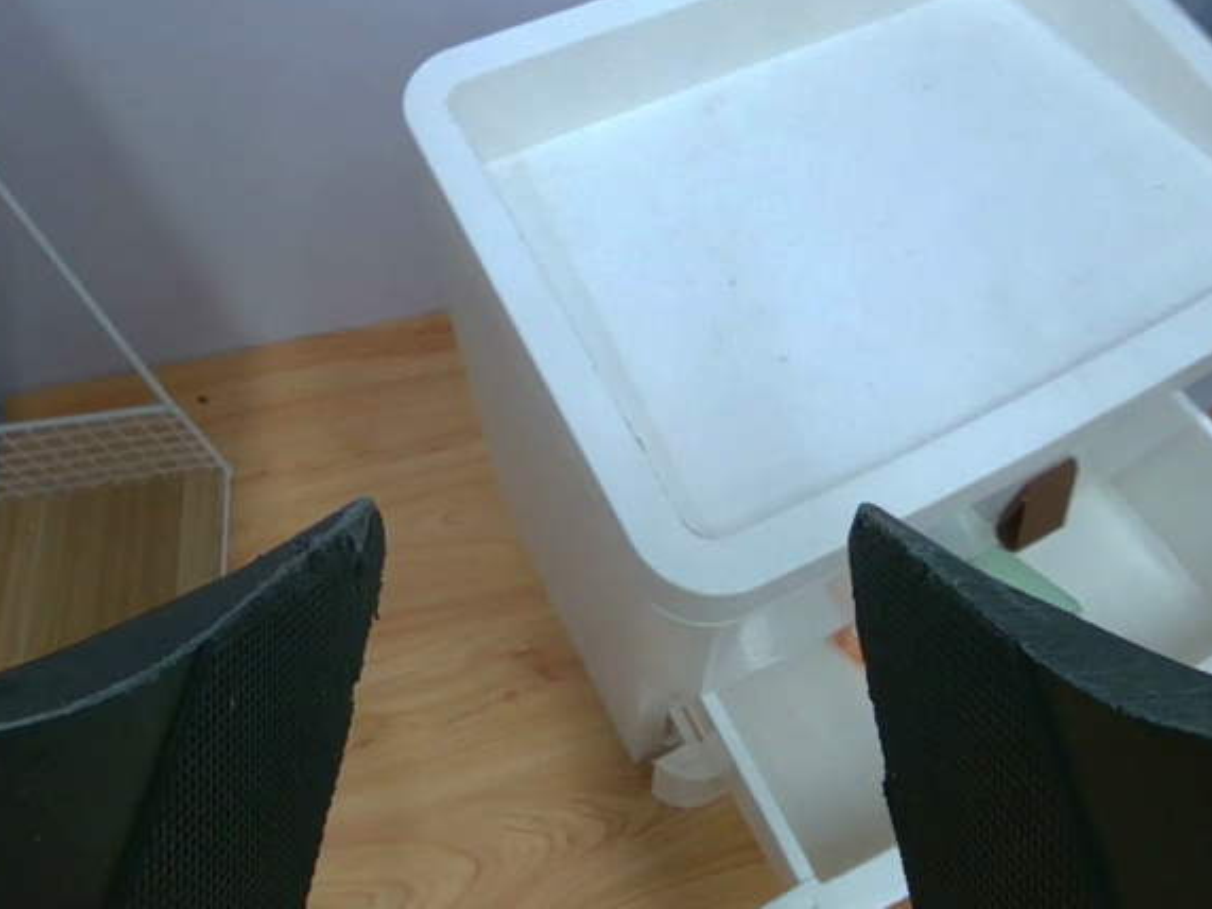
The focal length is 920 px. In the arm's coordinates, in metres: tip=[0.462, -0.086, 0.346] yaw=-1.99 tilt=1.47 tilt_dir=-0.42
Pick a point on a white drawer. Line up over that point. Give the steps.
White drawer: at (1198, 568)
Spot straight below the gripper: (630, 845)
Gap right in the image ≈ 0.247 m
Gap up in the image ≈ 0.097 m
Image right, in the arm's axes = (cos(yaw), sin(yaw)) = (cos(-1.99), sin(-1.99)) = (-0.407, -0.913)
Image up, in the arm's axes = (-sin(yaw), cos(yaw)) = (0.913, -0.407)
Move = gap right × image right + gap up × image up = 0.247 × (-0.407, -0.913) + 0.097 × (0.913, -0.407) = (-0.012, -0.265) m
Goal = tip + move = (0.462, -0.086) + (-0.012, -0.265) = (0.450, -0.351) m
Distance to move = √((-0.012)² + (-0.265)²) = 0.265 m
Lined up before the move (within 0.02 m)? 0.265 ≥ 0.02, so no
